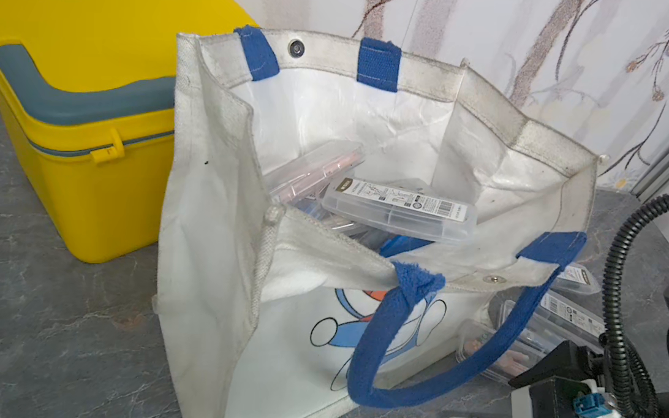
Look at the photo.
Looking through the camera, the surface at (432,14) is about 51.9cm away.
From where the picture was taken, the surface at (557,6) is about 52.6cm away.
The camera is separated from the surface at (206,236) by 28.5cm.
